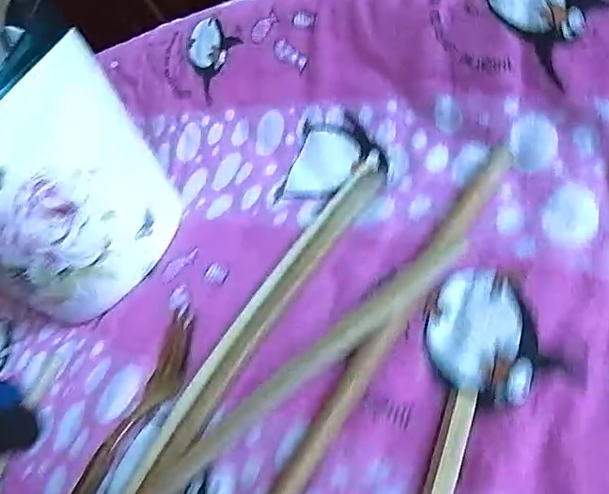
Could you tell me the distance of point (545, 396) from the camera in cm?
13.4

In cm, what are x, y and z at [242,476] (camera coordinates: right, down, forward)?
(-2.0, 6.7, 16.2)

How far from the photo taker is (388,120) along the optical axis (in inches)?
9.53

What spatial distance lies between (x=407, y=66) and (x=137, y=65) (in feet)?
0.725

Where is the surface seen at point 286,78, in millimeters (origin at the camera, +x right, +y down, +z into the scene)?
(-11, -87, 286)

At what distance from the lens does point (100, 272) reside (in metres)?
0.257

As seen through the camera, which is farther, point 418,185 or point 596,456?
point 418,185

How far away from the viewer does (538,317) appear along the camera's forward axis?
15.1cm

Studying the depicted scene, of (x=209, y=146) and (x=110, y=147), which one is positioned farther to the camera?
(x=209, y=146)

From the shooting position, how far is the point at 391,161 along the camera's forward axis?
0.759 feet

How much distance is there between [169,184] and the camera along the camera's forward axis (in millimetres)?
295

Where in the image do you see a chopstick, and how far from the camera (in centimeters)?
[447,475], 13.1 centimeters

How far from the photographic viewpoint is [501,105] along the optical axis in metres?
0.207

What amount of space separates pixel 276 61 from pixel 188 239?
102 mm

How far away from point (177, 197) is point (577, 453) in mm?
232

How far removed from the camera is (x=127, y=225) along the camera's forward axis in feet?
0.850

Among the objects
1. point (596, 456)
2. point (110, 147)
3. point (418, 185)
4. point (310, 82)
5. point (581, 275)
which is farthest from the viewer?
point (310, 82)

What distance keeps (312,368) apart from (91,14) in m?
1.219
